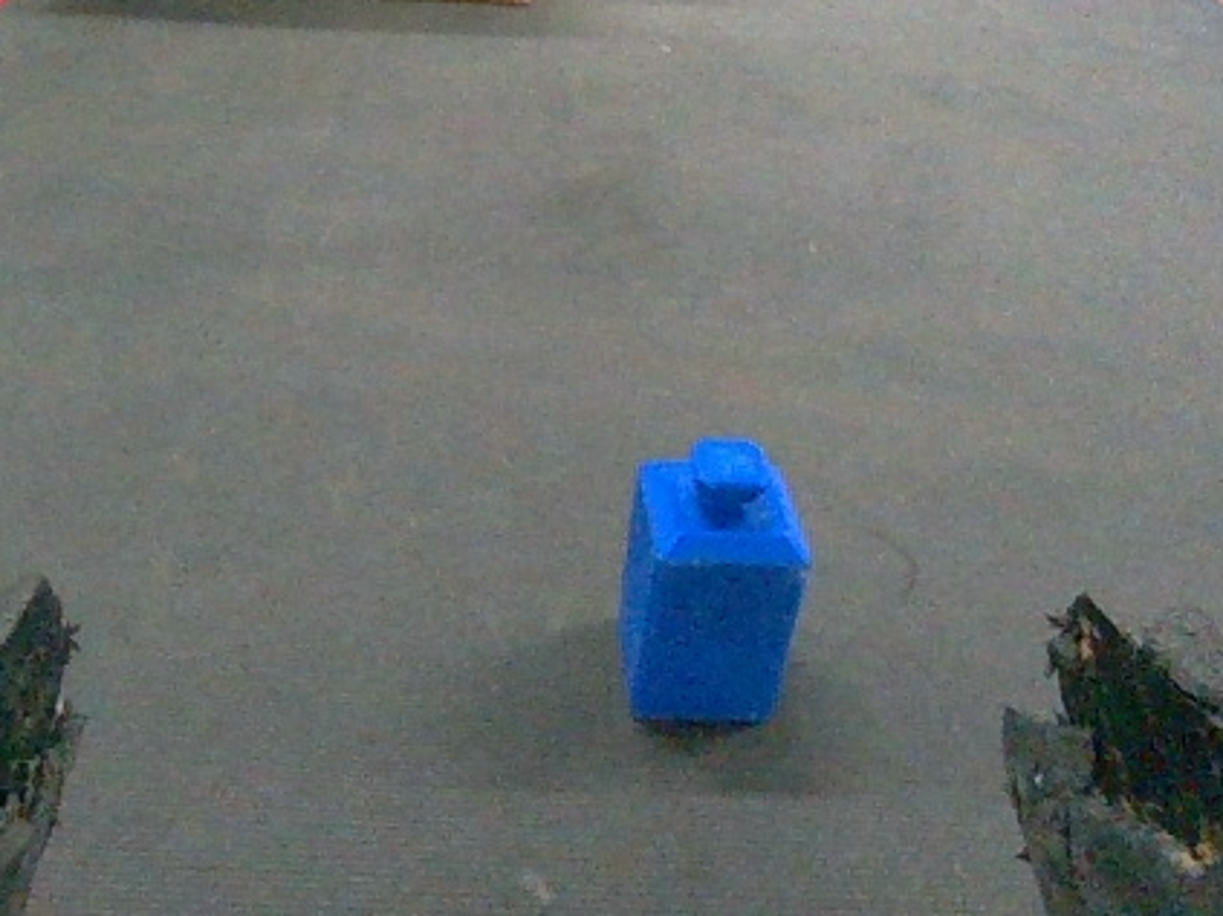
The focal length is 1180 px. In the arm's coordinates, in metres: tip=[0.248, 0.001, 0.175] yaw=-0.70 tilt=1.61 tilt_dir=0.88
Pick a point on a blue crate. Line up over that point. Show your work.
Blue crate: pixel (718, 559)
Going straight down, the gripper lands: below the image
Gap right in the image ~ 0.063 m
Gap up in the image ~ 0.193 m
Image right, in the arm's axes = (cos(yaw), sin(yaw)) = (cos(-0.70), sin(-0.70)) = (0.765, -0.644)
Image up, in the arm's axes = (-sin(yaw), cos(yaw)) = (0.644, 0.765)
Move = gap right * image right + gap up * image up = 0.063 * (0.765, -0.644) + 0.193 * (0.644, 0.765) = (0.172, 0.107) m
Goal = tip + move = (0.248, 0.001) + (0.172, 0.107) = (0.420, 0.108) m
Distance to move = sqrt(0.172**2 + 0.107**2) = 0.203 m
Lined up already (within 0.02 m)? 0.203 >= 0.02, so no
